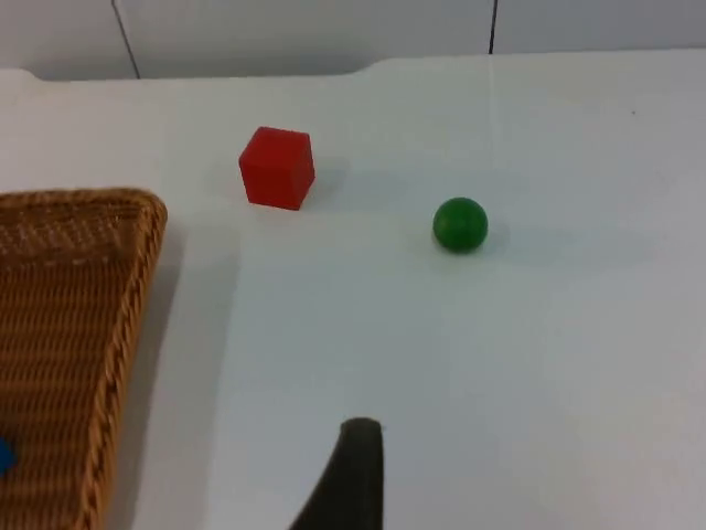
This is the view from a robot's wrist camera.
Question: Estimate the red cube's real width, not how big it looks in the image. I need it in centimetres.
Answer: roughly 6.7 centimeters

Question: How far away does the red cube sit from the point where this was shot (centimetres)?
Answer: roughly 56.0 centimeters

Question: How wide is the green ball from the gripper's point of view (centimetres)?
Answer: roughly 4.2 centimeters

